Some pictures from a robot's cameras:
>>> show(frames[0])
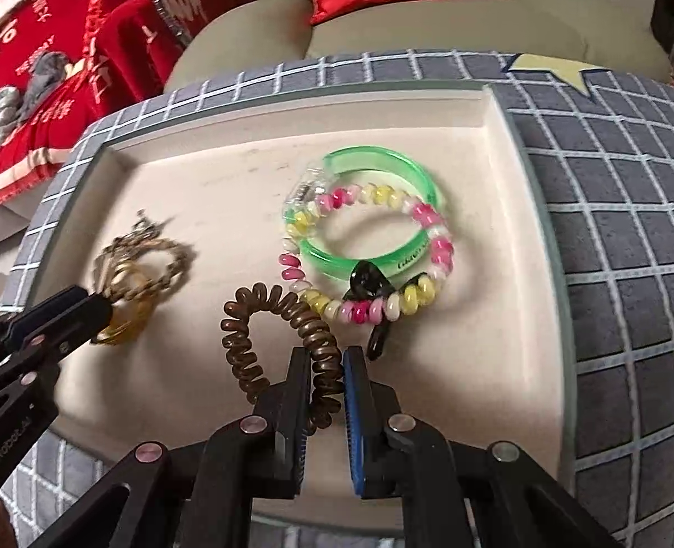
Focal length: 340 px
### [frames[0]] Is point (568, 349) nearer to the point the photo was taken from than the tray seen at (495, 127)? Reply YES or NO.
YES

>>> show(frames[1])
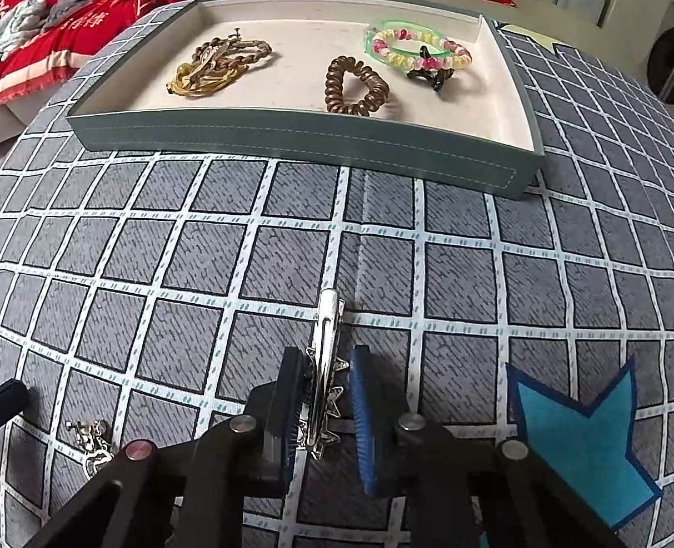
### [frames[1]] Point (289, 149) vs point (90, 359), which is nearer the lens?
point (90, 359)

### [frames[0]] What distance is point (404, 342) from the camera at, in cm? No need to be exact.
14 cm

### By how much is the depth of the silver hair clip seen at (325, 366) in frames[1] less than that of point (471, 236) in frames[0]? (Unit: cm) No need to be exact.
3 cm

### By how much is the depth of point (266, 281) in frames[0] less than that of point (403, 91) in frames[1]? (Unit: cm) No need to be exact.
4 cm

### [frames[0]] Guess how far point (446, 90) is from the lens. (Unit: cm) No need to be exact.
17 cm

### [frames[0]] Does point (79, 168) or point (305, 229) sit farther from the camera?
point (79, 168)

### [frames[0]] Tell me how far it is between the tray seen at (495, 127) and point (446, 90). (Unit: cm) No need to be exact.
3 cm

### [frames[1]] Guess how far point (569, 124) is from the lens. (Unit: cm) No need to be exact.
21 cm

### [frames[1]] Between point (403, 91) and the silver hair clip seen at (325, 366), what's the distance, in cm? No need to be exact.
18 cm

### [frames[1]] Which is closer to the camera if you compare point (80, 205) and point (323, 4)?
point (80, 205)

